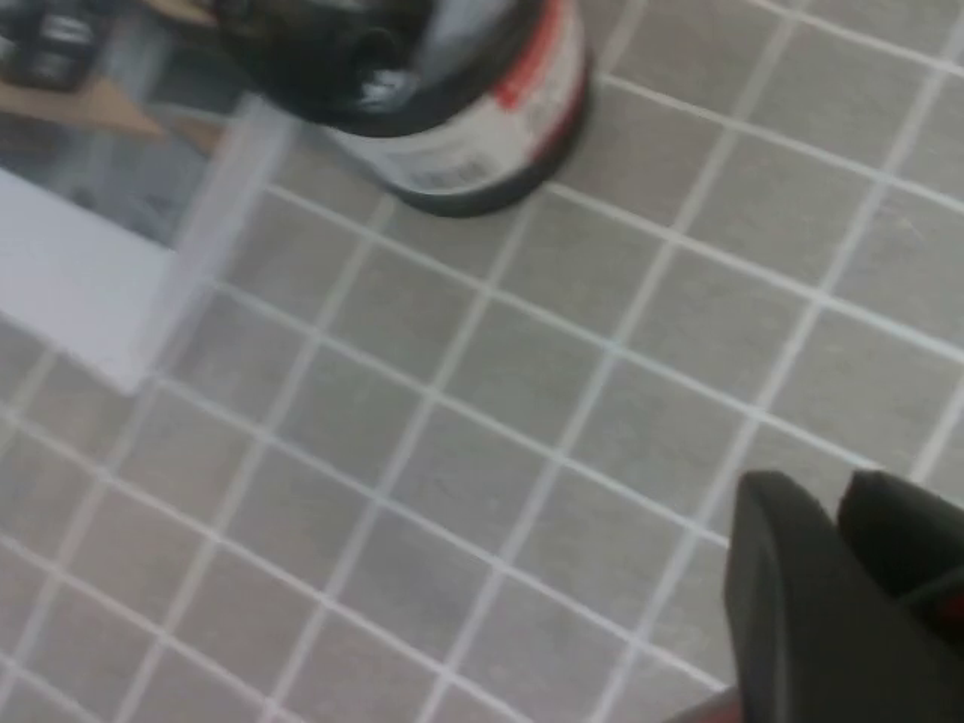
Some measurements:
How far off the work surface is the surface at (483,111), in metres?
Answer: Approx. 0.068 metres.
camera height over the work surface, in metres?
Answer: Approx. 0.292 metres.
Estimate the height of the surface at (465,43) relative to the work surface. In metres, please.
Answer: Approx. 0.086 metres.
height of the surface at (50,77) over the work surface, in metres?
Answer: Approx. 0.016 metres.
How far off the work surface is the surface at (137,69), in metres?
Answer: Approx. 0.015 metres.
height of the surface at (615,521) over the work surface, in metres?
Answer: Approx. 0.000 metres.
